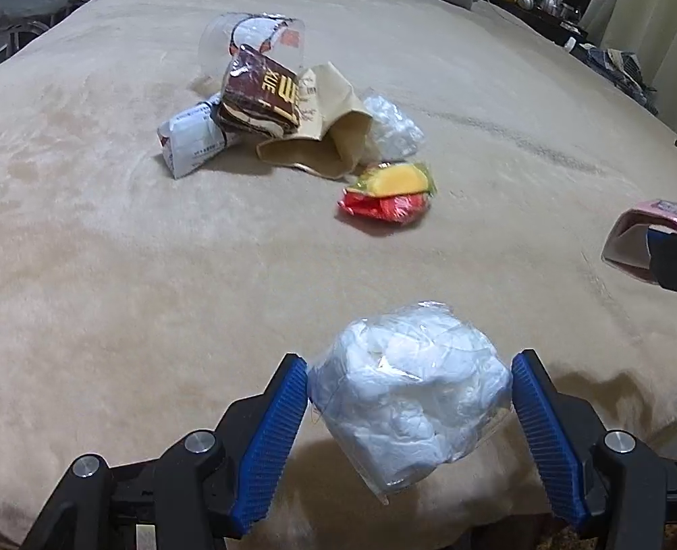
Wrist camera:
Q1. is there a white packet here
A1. Yes

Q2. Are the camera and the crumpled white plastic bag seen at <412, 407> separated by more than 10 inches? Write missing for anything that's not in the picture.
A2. No

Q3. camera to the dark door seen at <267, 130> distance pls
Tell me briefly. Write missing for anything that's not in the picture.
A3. missing

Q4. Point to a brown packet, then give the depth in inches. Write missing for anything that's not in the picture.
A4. <262, 99>, 9.7 inches

